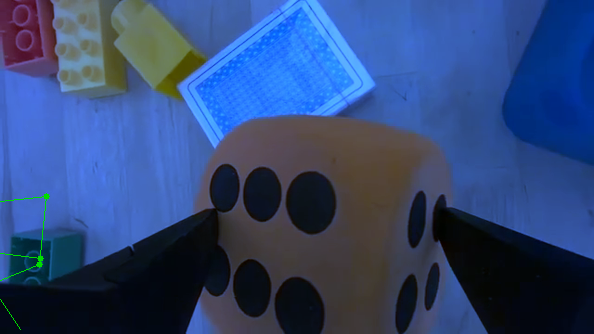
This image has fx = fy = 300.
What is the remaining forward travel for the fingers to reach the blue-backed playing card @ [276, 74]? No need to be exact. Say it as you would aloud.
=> Fifty-six millimetres
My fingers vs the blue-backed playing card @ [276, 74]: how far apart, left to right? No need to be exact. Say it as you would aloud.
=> Left by twenty-one millimetres
